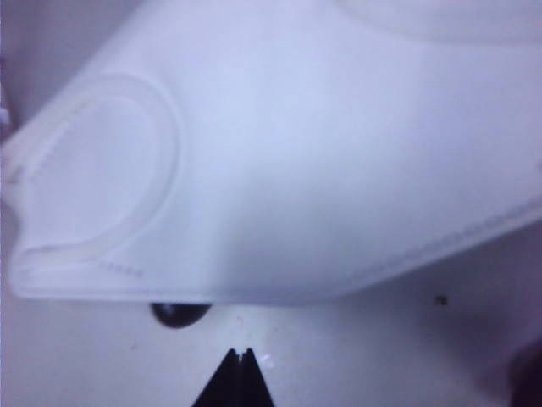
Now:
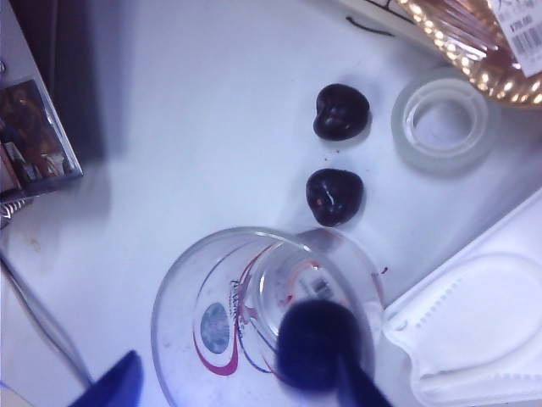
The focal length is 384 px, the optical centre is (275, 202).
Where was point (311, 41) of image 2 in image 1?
out of view
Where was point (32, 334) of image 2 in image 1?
out of view
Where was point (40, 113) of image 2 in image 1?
out of view
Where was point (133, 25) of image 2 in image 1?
out of view
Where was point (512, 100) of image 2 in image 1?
out of view
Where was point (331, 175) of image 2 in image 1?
out of view
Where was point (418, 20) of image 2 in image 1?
out of view
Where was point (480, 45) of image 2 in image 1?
out of view
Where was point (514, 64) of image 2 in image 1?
out of view
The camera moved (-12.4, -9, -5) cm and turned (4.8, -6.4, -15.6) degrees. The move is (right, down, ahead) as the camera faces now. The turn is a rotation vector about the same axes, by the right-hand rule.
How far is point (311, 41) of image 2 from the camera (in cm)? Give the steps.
In image 1: out of view, so can't triangulate
Estimated depth ≈ 21.4 cm
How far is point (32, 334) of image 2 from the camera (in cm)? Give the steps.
In image 1: out of view, so can't triangulate
Estimated depth ≈ 28.3 cm
